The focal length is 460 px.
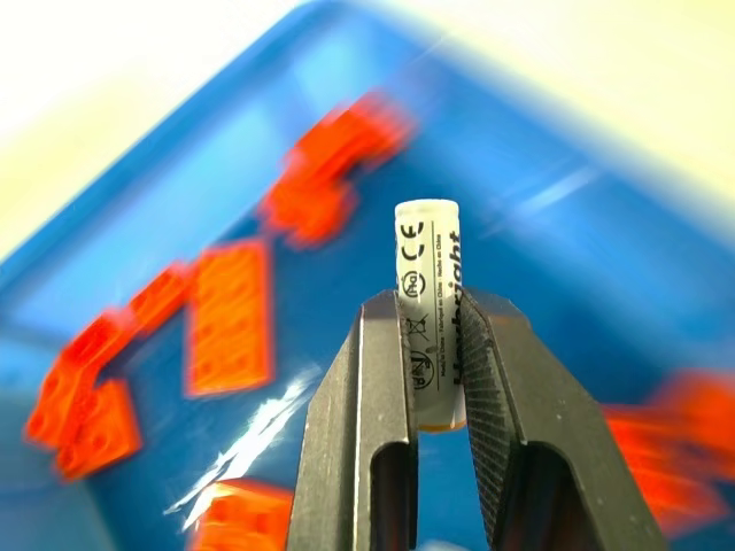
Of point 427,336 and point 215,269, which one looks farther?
point 215,269

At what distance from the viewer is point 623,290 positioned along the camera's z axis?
0.154 metres

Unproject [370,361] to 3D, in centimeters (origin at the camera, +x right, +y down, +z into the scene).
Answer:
(0.1, 1.3, 7.0)

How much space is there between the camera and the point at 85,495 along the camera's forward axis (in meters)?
0.184

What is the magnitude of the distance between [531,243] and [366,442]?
0.132 metres

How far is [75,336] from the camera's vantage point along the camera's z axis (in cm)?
20.4

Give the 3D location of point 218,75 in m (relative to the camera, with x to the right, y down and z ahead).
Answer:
(-0.063, -0.088, 0.197)

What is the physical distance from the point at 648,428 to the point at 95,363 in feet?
0.706

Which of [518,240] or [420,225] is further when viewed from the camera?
[518,240]

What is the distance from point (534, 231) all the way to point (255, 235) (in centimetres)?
11.9

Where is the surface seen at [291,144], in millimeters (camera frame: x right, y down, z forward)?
(-34, -62, 215)

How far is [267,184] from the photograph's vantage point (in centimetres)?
21.2

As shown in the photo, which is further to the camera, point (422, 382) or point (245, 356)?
point (245, 356)

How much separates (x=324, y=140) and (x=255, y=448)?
0.136m

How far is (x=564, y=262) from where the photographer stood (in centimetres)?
16.4

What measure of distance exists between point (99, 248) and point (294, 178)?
0.090 metres

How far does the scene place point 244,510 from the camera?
15.9cm

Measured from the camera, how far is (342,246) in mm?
194

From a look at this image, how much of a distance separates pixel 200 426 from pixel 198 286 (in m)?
0.061

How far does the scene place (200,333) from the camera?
197 millimetres

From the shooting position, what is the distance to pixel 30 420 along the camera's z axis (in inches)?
7.44
